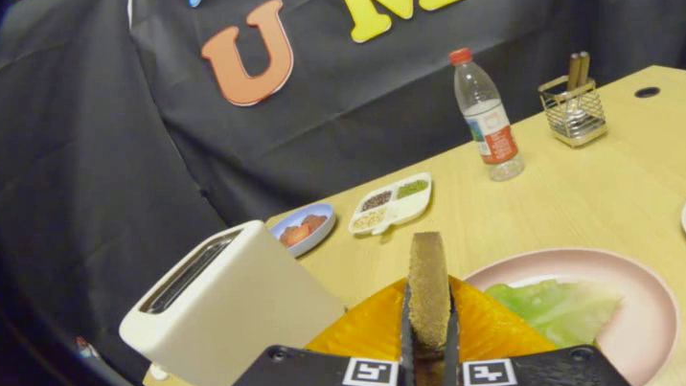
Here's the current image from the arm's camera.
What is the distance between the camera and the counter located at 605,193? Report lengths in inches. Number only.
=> 10
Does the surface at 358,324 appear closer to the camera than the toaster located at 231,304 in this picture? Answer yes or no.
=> Yes.
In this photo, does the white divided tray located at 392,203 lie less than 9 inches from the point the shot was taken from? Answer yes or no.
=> No.
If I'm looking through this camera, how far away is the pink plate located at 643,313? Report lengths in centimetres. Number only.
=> 12
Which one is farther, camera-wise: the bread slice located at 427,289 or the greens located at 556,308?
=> greens
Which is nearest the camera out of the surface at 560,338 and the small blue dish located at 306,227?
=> surface at 560,338
